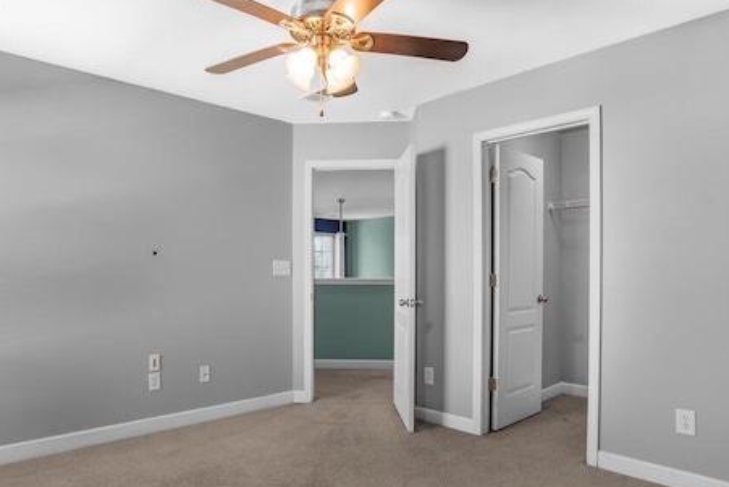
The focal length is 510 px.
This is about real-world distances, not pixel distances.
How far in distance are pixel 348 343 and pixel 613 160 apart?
13.3 feet

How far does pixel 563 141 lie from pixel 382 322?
2.88 meters

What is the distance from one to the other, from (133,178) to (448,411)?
2773mm

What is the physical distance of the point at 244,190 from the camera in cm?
409

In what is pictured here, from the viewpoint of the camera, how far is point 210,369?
378 cm

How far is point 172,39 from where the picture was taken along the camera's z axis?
285cm

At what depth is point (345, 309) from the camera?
641 centimetres

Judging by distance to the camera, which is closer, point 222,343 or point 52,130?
point 52,130

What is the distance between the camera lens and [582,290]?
4.79 meters

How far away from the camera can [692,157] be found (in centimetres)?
277

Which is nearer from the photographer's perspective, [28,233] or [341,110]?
[28,233]

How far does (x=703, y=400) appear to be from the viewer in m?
2.67

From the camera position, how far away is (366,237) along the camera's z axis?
10993 mm

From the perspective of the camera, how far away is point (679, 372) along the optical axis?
275 cm

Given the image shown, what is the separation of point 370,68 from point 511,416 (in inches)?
104

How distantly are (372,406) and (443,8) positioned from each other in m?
3.04

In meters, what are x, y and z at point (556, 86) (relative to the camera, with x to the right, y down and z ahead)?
(1.16, -0.94, 3.28)

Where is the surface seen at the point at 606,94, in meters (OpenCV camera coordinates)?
(1.37, -0.84, 3.08)

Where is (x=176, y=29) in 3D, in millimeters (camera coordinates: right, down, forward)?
(-1000, -1125, 2747)

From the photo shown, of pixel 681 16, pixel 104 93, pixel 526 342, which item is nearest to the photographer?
pixel 681 16

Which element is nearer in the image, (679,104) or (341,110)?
(679,104)

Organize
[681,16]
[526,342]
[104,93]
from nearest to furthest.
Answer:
1. [681,16]
2. [104,93]
3. [526,342]

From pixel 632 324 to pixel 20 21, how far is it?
11.9 ft
